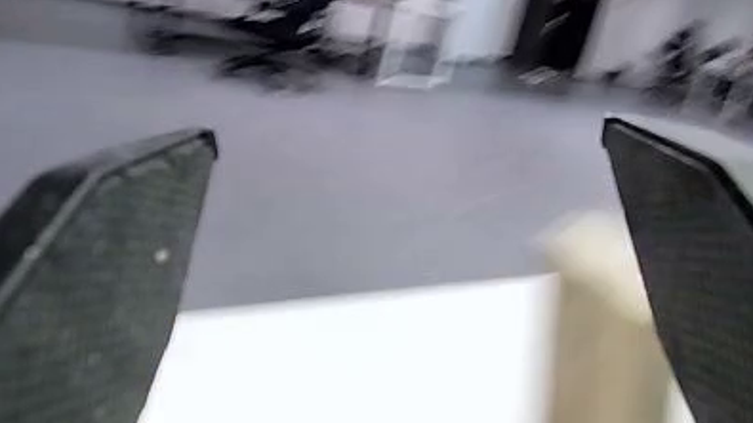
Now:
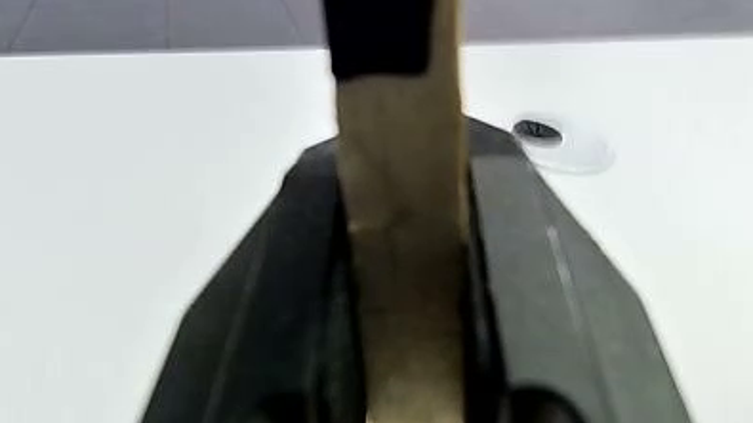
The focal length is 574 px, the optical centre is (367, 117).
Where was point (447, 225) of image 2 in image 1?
out of view
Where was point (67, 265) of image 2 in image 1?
out of view
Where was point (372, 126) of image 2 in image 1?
moved
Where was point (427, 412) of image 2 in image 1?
out of view
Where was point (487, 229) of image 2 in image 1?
out of view
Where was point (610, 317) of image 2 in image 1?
out of view
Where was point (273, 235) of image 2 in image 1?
on the gripper
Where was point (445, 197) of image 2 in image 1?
out of view
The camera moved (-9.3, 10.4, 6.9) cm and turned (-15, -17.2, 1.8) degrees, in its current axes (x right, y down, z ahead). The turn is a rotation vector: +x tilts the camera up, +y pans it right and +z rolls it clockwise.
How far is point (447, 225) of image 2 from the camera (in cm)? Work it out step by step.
Match in image 1: out of view, so can't triangulate
Estimated depth ≈ 6.2 cm
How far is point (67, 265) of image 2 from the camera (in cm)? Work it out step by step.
Match in image 1: out of view, so can't triangulate
Estimated depth ≈ 22.8 cm
